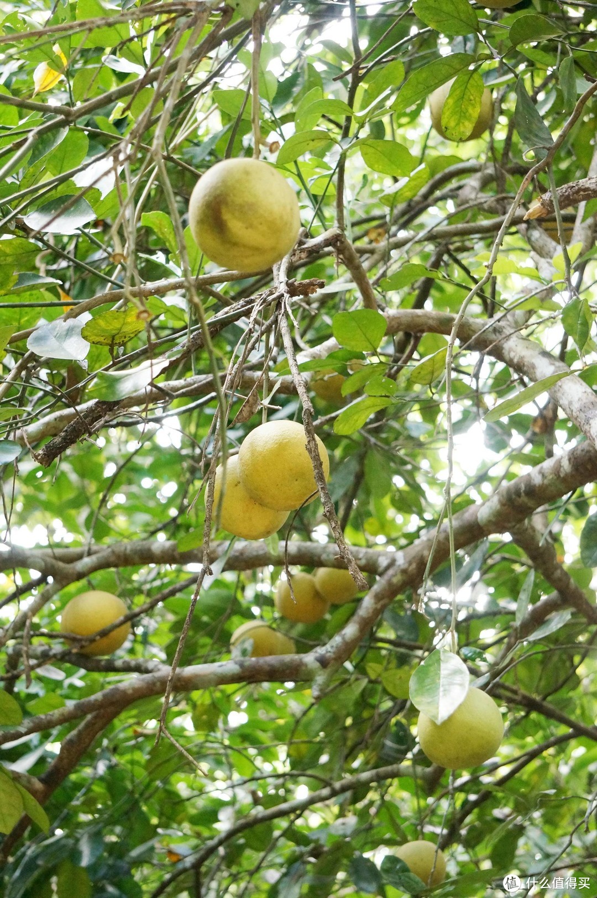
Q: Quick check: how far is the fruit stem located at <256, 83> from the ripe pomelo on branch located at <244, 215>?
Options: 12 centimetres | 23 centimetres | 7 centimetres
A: 12 centimetres
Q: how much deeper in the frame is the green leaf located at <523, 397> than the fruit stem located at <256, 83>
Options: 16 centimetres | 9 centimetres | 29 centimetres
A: 29 centimetres
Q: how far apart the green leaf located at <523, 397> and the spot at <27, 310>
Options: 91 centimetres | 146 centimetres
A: 91 centimetres
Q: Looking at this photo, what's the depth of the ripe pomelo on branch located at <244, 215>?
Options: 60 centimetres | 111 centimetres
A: 111 centimetres
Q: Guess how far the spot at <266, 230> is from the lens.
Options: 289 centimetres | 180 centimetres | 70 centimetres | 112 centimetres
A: 112 centimetres
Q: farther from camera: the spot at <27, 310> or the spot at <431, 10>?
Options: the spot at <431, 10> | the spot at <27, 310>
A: the spot at <27, 310>
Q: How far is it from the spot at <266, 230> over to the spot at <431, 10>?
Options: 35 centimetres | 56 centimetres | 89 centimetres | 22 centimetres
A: 56 centimetres
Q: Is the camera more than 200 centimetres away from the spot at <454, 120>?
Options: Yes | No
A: No
